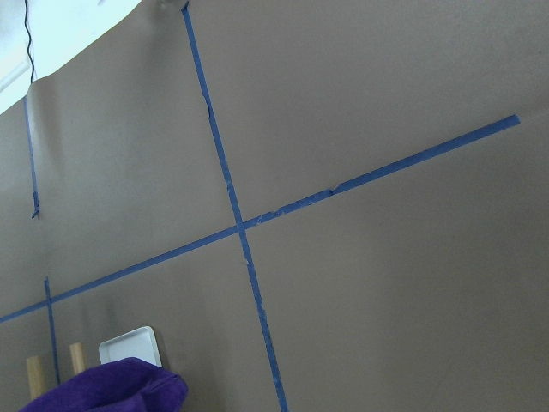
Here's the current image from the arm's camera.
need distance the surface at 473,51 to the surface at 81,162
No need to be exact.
Roughly 60 centimetres.
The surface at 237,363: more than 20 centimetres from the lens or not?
Yes.
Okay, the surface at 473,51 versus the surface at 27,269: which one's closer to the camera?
The surface at 473,51.
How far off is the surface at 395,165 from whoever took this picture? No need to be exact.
Roughly 42 centimetres.
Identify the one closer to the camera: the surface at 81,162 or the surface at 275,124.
The surface at 275,124.
